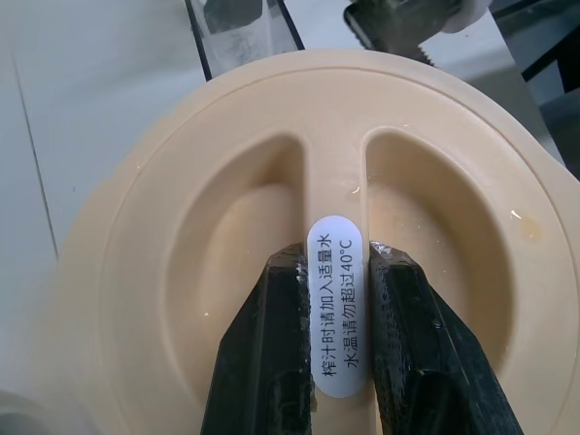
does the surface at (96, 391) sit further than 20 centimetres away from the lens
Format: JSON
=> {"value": false}
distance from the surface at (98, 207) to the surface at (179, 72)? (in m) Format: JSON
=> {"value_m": 0.224}
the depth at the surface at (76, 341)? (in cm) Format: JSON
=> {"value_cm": 9.6}
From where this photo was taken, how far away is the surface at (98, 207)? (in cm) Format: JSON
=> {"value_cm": 10.6}
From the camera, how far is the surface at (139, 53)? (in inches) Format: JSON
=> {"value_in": 12.0}
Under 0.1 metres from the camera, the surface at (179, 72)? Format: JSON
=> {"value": false}
